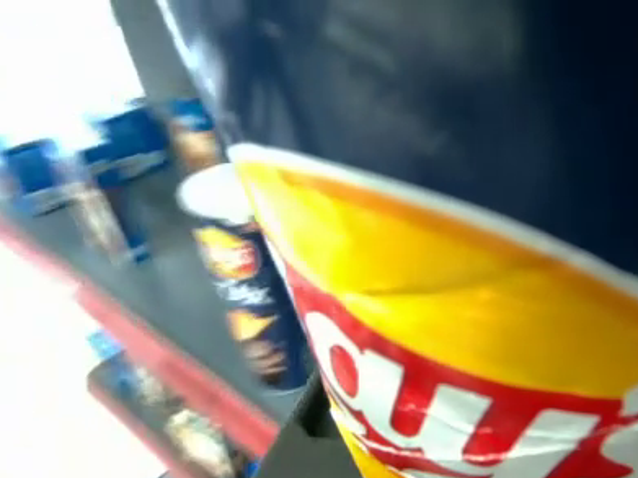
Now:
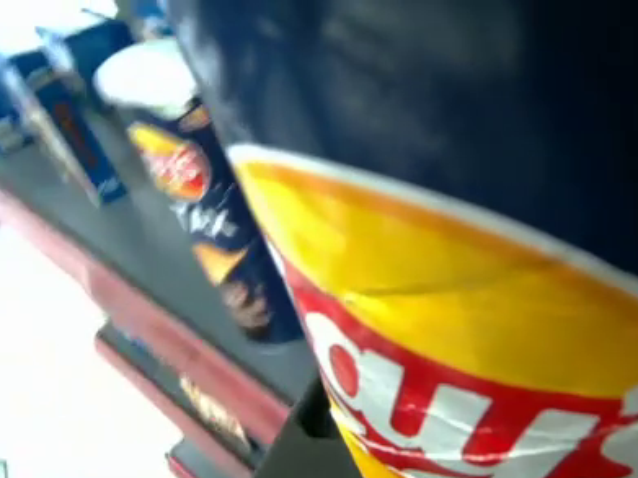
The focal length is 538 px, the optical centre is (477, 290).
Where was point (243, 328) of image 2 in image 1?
[261, 375]
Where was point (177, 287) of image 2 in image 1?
[200, 338]
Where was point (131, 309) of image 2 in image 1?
[161, 355]
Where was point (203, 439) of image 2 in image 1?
[187, 471]
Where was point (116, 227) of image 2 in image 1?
[142, 285]
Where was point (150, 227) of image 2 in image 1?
[172, 285]
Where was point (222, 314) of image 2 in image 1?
[240, 360]
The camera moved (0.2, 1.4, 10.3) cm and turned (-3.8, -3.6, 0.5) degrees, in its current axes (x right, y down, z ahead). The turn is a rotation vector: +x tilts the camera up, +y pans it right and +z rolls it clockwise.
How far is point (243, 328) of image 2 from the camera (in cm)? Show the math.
Same point in image 1: (261, 375)
Lens distortion: small
Corrected for the turn = (261, 375) rotated by (3.8, 3.6, -0.5) degrees = (301, 339)
Parallax in x = 301 - 243 = 58 px
Pixels from centre = 301 - 477 = -176 px
Depth = (focal length * move right - pixels from centre * move ahead) / parallax = (538 * 0.2 - (-176) * 10.3) / 58 = (107.6 - (-1812.8)) / 58 = 1920.4 / 58 = 33.1 cm
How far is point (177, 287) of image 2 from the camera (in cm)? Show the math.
Same point in image 1: (200, 338)
Lens distortion: small
Corrected for the turn = (200, 338) rotated by (3.8, 3.6, -0.5) degrees = (243, 303)
Parallax in x = 243 - 177 = 66 px
Pixels from centre = 243 - 477 = -234 px
Depth = (focal length * move right - pixels from centre * move ahead) / parallax = (538 * 0.2 - (-234) * 10.3) / 66 = (107.6 - (-2410.2)) / 66 = 2517.8 / 66 = 38.1 cm
